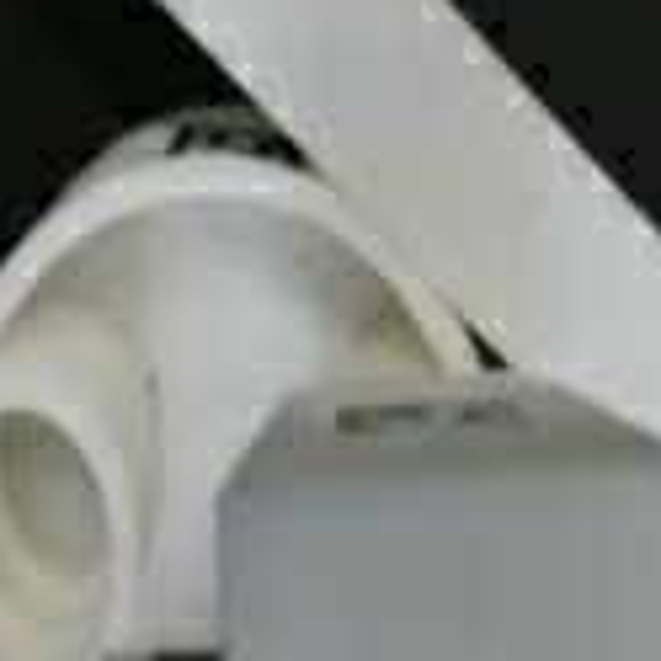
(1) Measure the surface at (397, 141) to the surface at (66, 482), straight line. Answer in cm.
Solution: Roughly 7.0 centimetres in a straight line.
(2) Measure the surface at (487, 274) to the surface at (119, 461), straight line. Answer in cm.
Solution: Roughly 5.8 centimetres in a straight line.
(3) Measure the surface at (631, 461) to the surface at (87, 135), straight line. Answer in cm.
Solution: Roughly 10.7 centimetres in a straight line.
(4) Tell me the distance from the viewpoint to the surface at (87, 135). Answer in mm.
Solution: Maybe 149 millimetres.
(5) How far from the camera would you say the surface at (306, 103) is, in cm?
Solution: Estimated at 11.9 centimetres.
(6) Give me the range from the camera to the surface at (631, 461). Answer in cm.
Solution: The depth is 6.9 centimetres.
